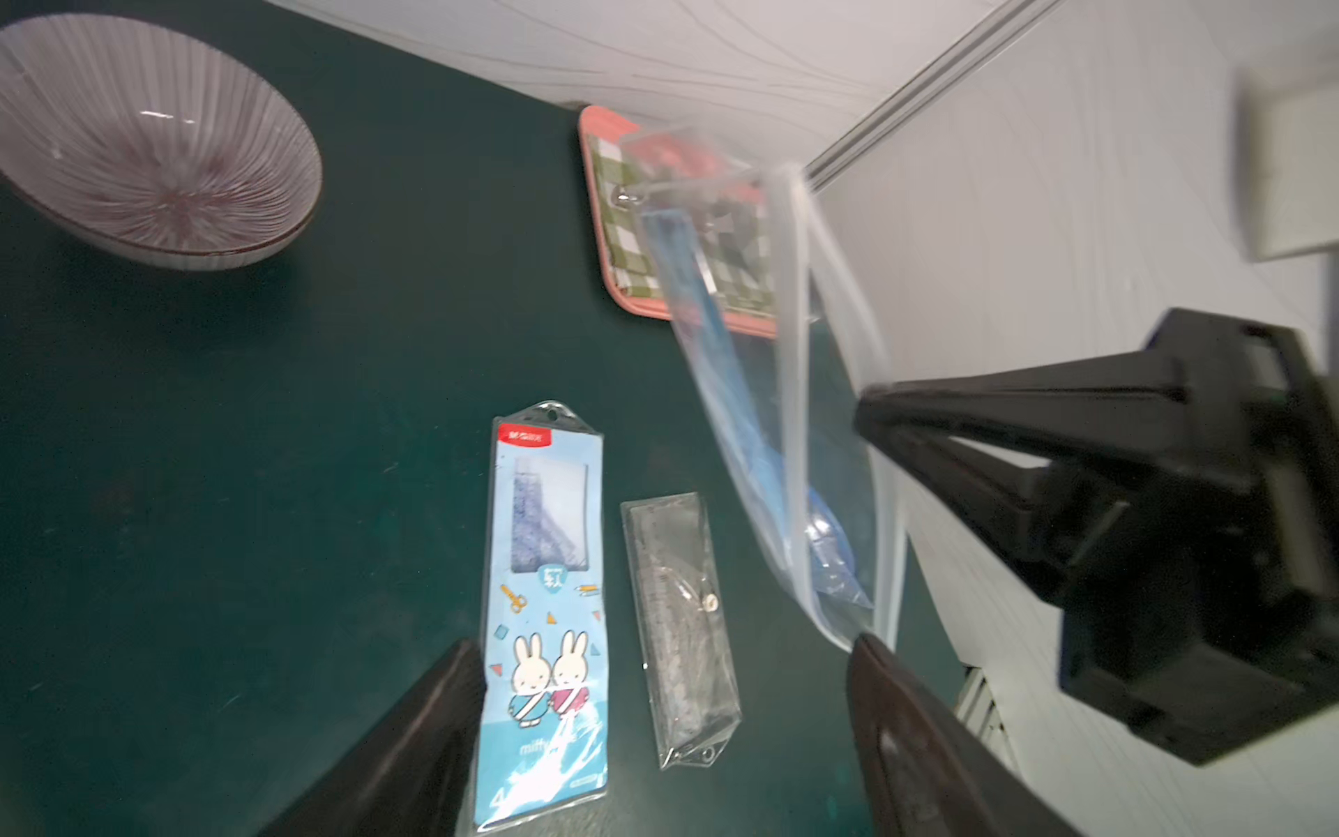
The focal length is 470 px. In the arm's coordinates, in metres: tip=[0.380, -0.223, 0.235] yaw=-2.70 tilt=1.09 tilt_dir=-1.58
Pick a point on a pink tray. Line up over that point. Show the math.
Pink tray: pixel (649, 311)
Going straight down, the gripper lands at: (398, 658)
Error right in the image ≈ 0.152 m
Error up in the image ≈ 0.272 m
Image right, in the arm's axes = (cos(yaw), sin(yaw)) = (cos(-2.70), sin(-2.70)) = (-0.904, -0.427)
Image up, in the arm's axes = (-sin(yaw), cos(yaw)) = (0.427, -0.904)
Move = error right × image right + error up × image up = 0.152 × (-0.904, -0.427) + 0.272 × (0.427, -0.904) = (-0.021, -0.311) m
New position = tip + move = (0.380, -0.223) + (-0.021, -0.311) = (0.359, -0.534) m
Length of the move = √((-0.021)² + (-0.311)²) = 0.312 m
Lined up before moving (within 0.02 m)? 0.312 ≥ 0.02, so no
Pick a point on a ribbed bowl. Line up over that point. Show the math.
Ribbed bowl: pixel (152, 145)
Going straight down, the gripper lands at: (398, 658)
Error right in the image ≈ -0.165 m
Error up in the image ≈ 0.213 m
Image right, in the arm's axes = (cos(yaw), sin(yaw)) = (cos(-2.70), sin(-2.70)) = (-0.904, -0.427)
Image up, in the arm's axes = (-sin(yaw), cos(yaw)) = (0.427, -0.904)
Move = error right × image right + error up × image up = -0.165 × (-0.904, -0.427) + 0.213 × (0.427, -0.904) = (0.240, -0.122) m
New position = tip + move = (0.380, -0.223) + (0.240, -0.122) = (0.620, -0.345) m
Length of the move = √(0.240² + (-0.122)²) = 0.269 m
Lined up before moving (within 0.02 m)? 0.269 ≥ 0.02, so no
